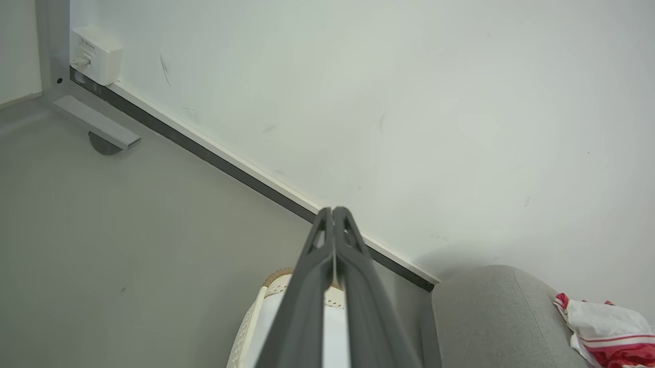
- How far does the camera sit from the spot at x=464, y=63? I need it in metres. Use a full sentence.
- In this image, the depth of the spot at x=464, y=63 is roughly 0.47m.
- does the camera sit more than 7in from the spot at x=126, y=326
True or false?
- True
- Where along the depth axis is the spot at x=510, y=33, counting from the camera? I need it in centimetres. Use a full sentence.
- From where the picture was taken, the spot at x=510, y=33 is about 43cm away.
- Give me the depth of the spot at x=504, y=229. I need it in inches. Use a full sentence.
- Measured from the camera, the spot at x=504, y=229 is 27in away.
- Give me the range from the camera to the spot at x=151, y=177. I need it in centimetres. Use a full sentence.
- The camera is separated from the spot at x=151, y=177 by 57cm.
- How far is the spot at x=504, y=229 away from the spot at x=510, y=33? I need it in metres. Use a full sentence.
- The distance of the spot at x=504, y=229 from the spot at x=510, y=33 is about 0.49m.
